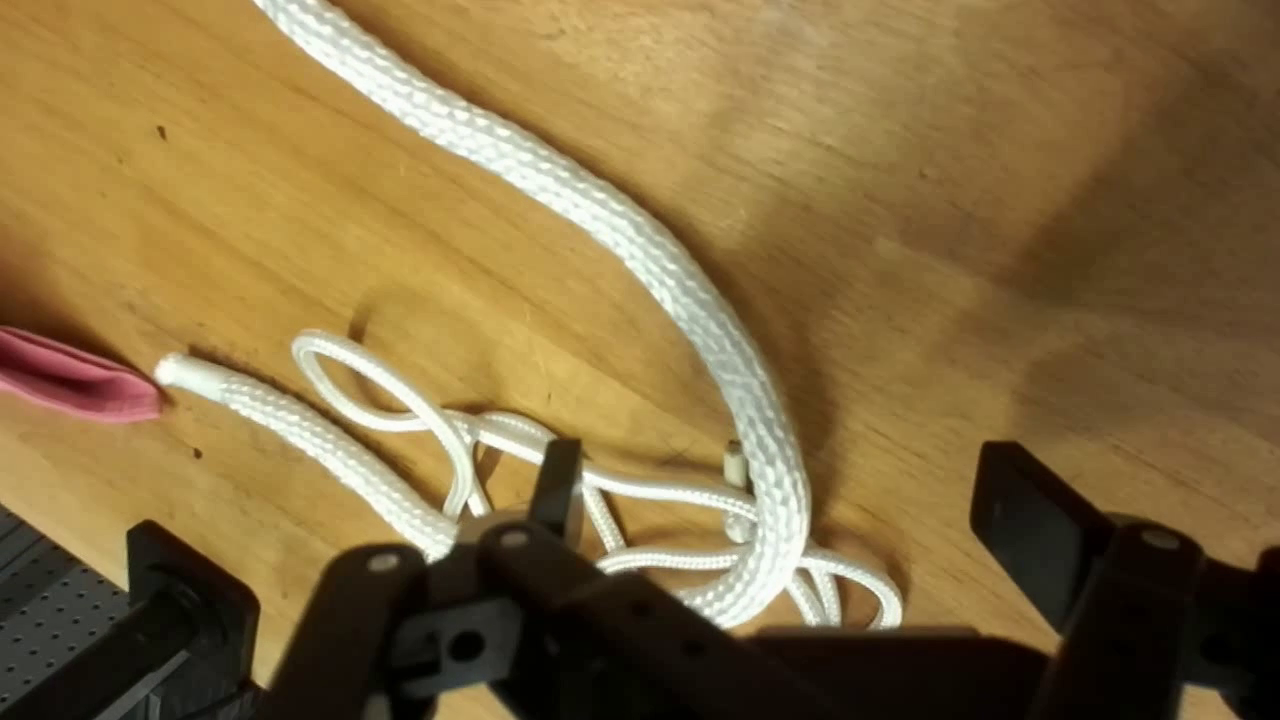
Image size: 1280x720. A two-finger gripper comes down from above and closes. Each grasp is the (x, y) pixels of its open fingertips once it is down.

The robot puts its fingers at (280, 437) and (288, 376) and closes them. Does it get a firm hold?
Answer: Yes

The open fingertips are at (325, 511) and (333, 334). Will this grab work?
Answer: No

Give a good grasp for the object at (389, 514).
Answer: [[309, 468], [326, 279]]

